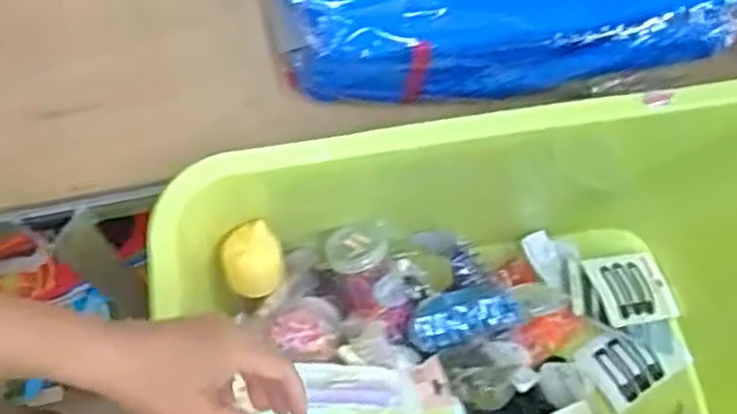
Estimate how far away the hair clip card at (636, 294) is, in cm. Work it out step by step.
Edges: (587, 297), (667, 282)
Actual size ≈ 8.5 cm
Size in pixels = √((667 − 587)² + (297 − 282)²) = 81 px
Focal length ≈ 750 px
Distance = focal length × actual size ÷ size in pixels = 750 × 8.5 ÷ 81 = 78.7 cm
